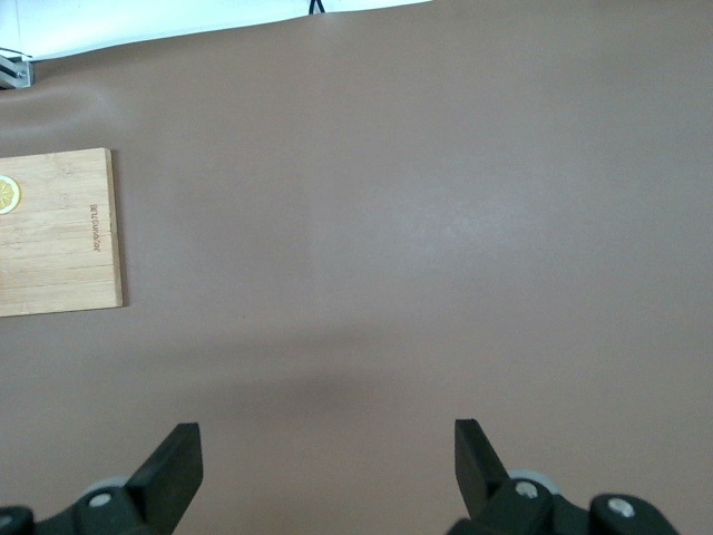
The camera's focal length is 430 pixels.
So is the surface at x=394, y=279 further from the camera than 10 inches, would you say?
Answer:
yes
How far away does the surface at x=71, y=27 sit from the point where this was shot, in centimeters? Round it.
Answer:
66 centimeters
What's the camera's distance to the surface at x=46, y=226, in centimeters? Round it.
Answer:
64 centimeters
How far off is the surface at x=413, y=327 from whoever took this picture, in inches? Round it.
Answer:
24 inches
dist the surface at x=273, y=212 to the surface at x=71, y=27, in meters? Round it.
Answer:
0.43 meters
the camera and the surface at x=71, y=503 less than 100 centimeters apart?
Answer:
yes
